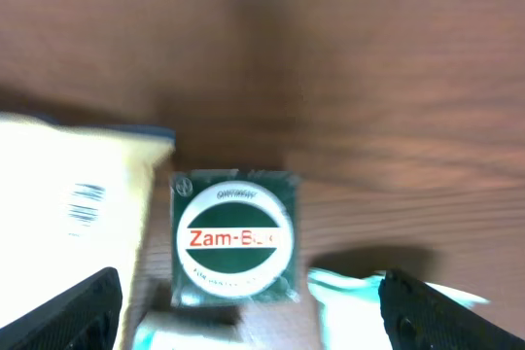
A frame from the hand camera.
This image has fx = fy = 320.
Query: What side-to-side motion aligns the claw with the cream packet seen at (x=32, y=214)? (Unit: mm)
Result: Left: 84 millimetres
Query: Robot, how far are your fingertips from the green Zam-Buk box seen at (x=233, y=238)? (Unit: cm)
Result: Roughly 4.9 centimetres
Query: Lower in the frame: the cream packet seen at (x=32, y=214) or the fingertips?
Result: The fingertips
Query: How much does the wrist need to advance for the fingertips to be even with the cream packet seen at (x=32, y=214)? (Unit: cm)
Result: Roughly 3.2 centimetres
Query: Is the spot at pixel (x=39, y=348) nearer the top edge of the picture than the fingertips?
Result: No
